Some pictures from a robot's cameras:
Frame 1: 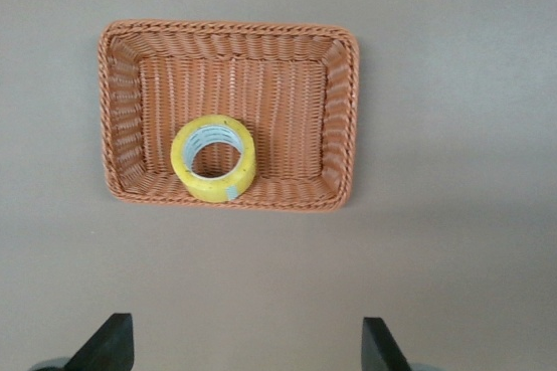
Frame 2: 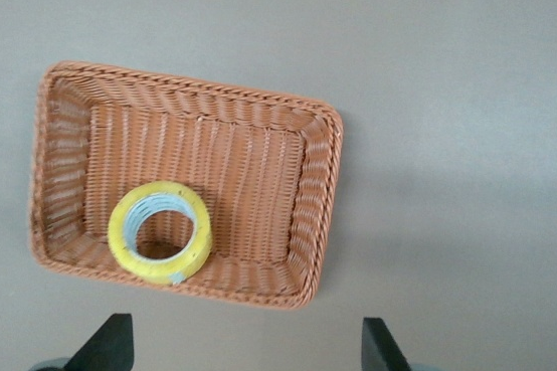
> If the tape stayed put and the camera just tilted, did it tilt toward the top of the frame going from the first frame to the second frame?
yes
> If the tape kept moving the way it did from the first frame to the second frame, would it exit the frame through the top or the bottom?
the bottom
